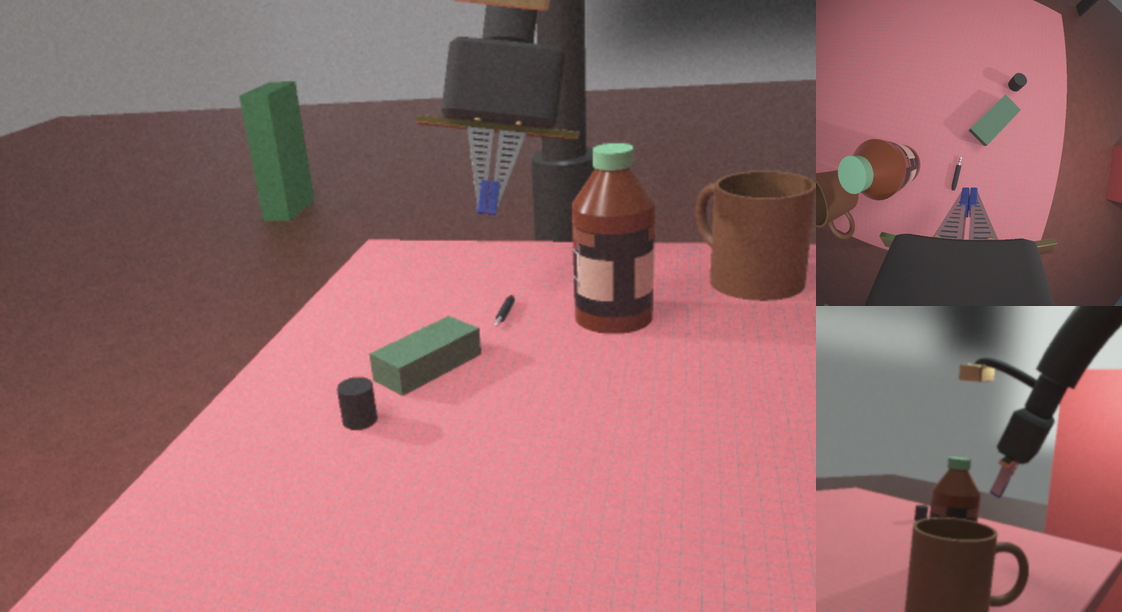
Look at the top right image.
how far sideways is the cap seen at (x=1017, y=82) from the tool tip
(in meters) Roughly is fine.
0.07 m to the right.
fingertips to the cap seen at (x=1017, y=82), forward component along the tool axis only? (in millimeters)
134 mm.
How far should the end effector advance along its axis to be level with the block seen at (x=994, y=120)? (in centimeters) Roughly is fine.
10 cm.
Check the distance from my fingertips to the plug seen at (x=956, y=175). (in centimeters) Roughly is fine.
8 cm.
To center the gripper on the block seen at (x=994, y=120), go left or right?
Right.
